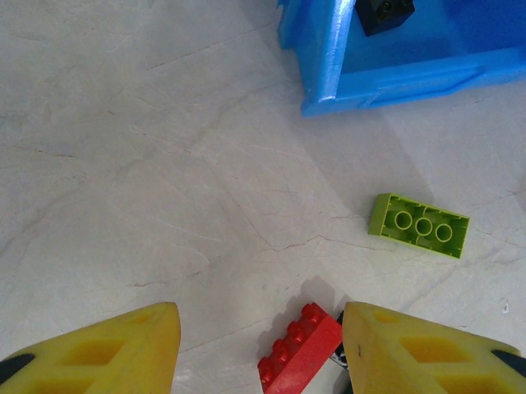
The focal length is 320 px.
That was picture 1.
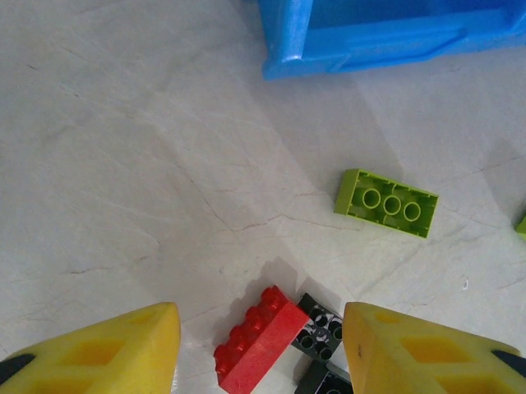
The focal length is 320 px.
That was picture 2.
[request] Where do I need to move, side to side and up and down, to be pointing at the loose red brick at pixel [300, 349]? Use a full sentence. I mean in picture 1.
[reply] Lining the jaws up with the loose red brick at pixel [300, 349] requires a translation of 2.6 centimeters right and 10.3 centimeters down.
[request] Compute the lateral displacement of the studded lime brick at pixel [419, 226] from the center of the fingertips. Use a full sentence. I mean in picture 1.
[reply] For the fingers to line up with the studded lime brick at pixel [419, 226], the hand should shift 11.8 centimeters right.
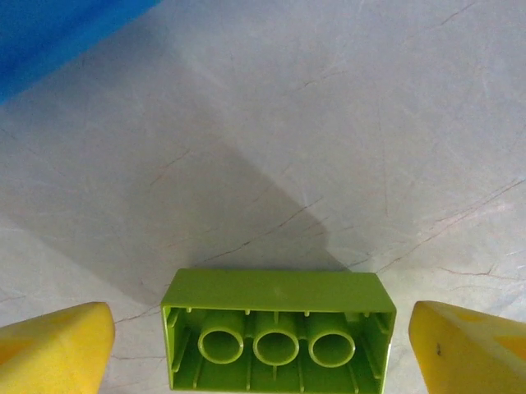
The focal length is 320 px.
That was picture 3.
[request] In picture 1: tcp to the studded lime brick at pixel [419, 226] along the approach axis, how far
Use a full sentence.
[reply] Projected onto the approach axis, the distance from the fingertips to the studded lime brick at pixel [419, 226] comes to 13.5 centimeters.
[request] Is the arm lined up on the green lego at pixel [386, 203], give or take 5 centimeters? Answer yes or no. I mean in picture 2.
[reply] no
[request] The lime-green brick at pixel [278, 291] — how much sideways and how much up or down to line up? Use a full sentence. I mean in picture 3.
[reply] To point right at the lime-green brick at pixel [278, 291], I need to shift 0.5 centimeters right and 0.6 centimeters up.
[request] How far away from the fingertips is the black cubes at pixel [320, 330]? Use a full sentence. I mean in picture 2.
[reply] From the fingertips, the distance to the black cubes at pixel [320, 330] comes to 13.5 centimeters.
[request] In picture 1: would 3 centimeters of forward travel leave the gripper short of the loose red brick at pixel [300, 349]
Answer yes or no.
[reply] yes
